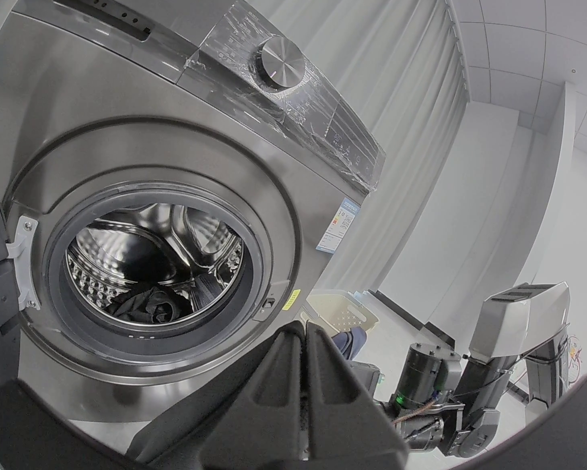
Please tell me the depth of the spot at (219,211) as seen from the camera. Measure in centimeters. Approx. 24.9 centimeters
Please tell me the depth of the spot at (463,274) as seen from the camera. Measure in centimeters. Approx. 188.1 centimeters
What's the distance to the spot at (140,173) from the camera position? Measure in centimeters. Approx. 18.4 centimeters
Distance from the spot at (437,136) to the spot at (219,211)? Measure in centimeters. Approx. 226.7 centimeters
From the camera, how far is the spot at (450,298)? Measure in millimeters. Approx. 1944 millimeters
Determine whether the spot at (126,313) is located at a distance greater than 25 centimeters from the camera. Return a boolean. True
